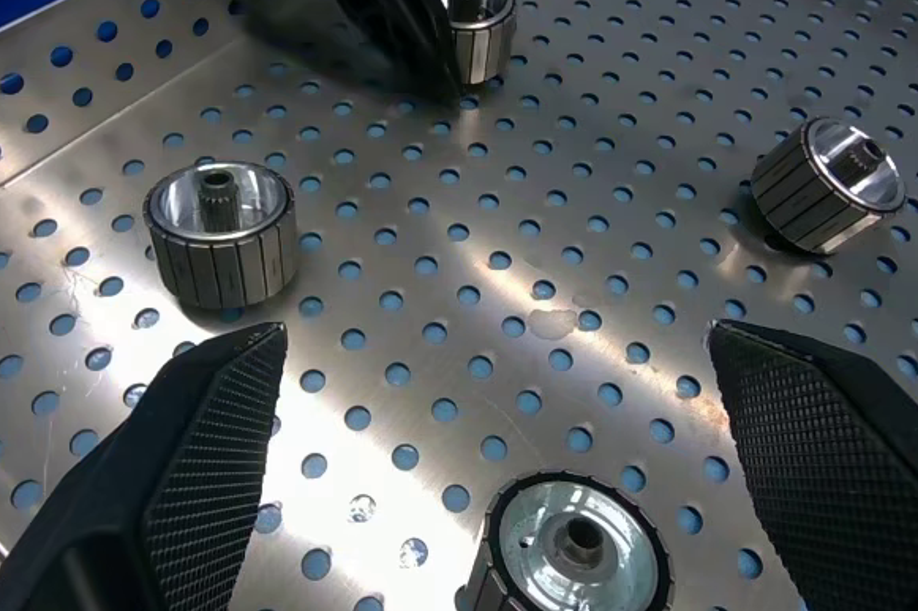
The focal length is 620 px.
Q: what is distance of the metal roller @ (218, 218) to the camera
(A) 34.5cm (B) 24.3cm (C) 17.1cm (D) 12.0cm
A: C
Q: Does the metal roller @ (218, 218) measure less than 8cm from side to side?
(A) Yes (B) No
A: A
